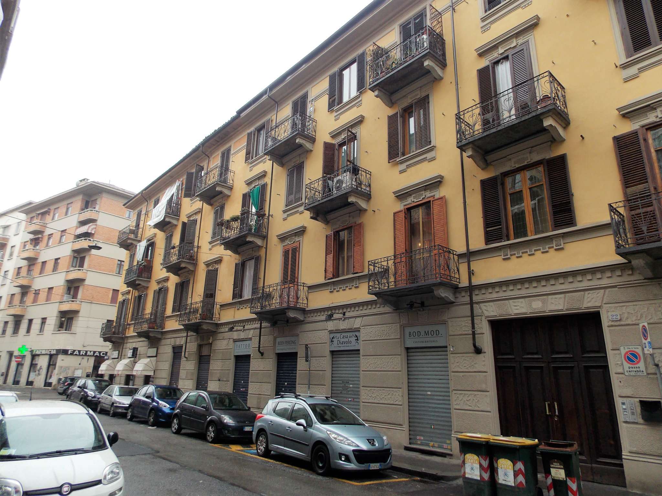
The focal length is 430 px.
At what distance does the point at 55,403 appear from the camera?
23.8 feet

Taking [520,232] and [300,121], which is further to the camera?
[300,121]

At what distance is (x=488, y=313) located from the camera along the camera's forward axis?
11203 mm

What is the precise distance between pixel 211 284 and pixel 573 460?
61.4 feet

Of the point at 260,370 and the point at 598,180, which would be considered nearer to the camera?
the point at 598,180

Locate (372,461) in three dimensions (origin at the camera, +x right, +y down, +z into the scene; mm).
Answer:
(903, 4620, 9273)

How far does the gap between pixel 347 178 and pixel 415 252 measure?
4266mm

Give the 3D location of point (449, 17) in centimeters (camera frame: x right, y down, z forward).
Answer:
(393, -762, 1420)

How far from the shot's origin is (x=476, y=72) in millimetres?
12883

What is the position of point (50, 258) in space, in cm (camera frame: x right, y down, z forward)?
(-3001, 109, 4606)

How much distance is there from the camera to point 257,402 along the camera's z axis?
17938 mm

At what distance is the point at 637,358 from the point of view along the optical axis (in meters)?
8.65

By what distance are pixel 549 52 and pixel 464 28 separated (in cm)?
324

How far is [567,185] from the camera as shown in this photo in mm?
10289

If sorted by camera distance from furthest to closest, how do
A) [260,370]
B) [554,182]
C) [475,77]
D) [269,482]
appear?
[260,370] → [475,77] → [554,182] → [269,482]

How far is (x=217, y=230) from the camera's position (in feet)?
77.4

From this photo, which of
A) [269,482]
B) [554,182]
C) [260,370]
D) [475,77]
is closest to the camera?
[269,482]

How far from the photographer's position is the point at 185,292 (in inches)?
980

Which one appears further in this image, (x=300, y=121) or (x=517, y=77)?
(x=300, y=121)

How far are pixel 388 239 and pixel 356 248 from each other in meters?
1.43

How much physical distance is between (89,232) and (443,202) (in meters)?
41.8

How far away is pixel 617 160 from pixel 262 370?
47.2 ft

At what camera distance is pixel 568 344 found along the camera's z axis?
388 inches
